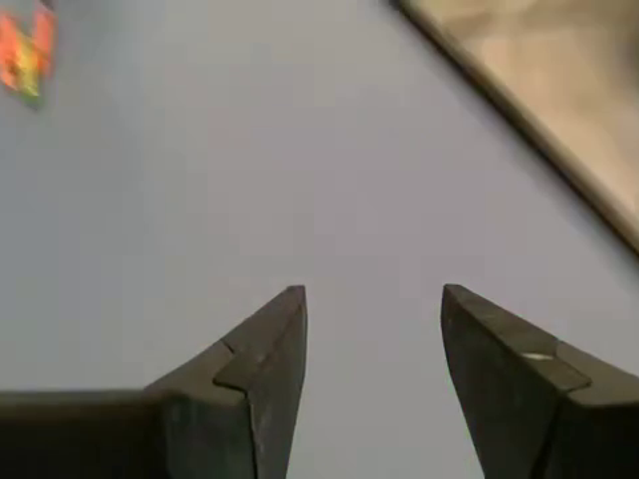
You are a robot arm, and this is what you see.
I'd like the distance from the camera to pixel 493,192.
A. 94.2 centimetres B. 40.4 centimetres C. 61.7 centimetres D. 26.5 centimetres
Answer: B.
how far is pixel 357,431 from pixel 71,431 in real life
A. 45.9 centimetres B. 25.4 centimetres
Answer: B.
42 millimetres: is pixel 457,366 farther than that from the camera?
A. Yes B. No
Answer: A.
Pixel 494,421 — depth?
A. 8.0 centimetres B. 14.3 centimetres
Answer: A.
